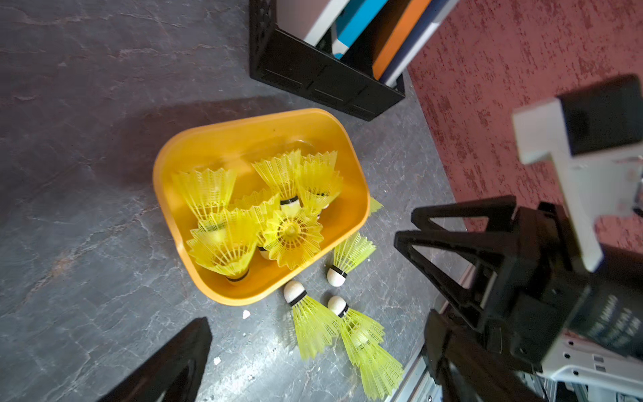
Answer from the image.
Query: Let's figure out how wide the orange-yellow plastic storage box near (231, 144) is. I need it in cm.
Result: approximately 16.4 centimetres
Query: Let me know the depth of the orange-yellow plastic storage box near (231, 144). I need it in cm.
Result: approximately 26.6 centimetres
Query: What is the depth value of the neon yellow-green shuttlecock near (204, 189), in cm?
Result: approximately 22.1 centimetres
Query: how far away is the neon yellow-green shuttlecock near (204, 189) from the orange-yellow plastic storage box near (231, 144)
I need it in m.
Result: approximately 0.069 metres
